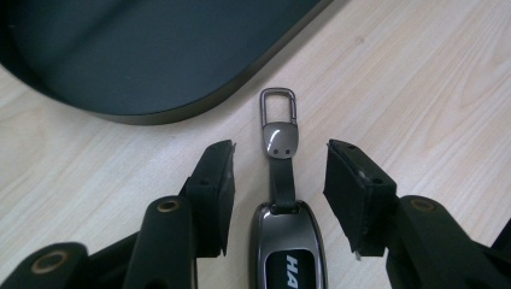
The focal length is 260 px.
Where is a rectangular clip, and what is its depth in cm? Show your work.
Position in the image: (277, 106)
Edges: (277, 88), (282, 158)
Size in the image = sqrt((282 - 277)^2 + (158 - 88)^2) = 70 px
Physical size ≈ 4.2 cm
Distance from the camera = focal length * physical size / size in the image = 260 * 4.2 / 70 = 15.6 cm
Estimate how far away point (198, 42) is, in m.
0.156
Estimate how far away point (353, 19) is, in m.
0.172
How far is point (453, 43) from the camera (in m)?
0.180
